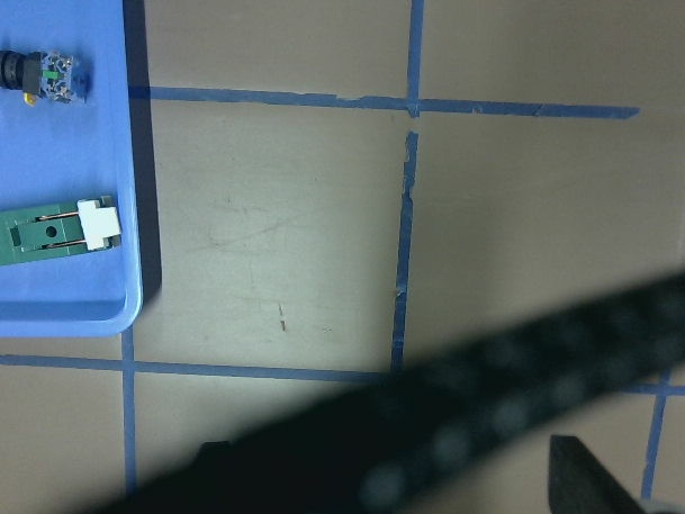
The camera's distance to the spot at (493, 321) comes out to 18.1 in.
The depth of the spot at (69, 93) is 16.3 in.
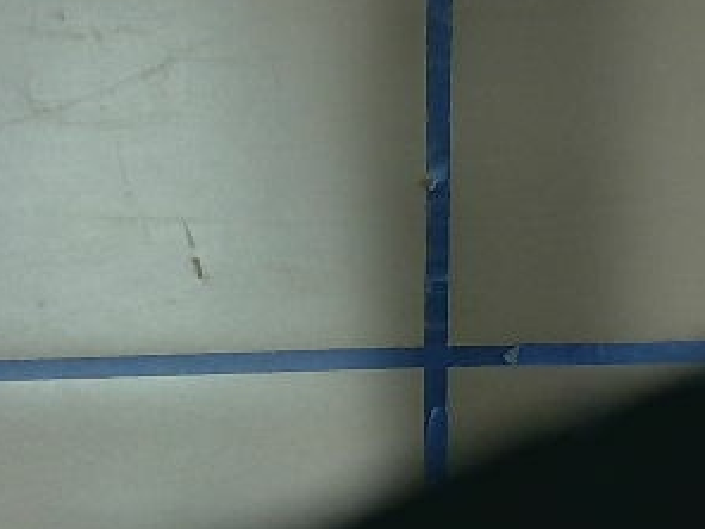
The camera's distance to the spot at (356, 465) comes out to 20.0 in.
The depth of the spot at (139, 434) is 19.5 in.
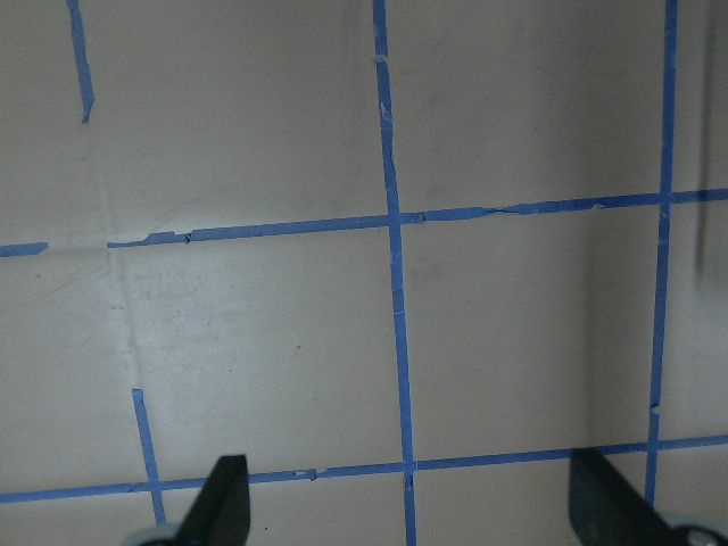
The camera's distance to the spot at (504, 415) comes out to 19.9 in.
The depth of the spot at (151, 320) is 18.8 in.
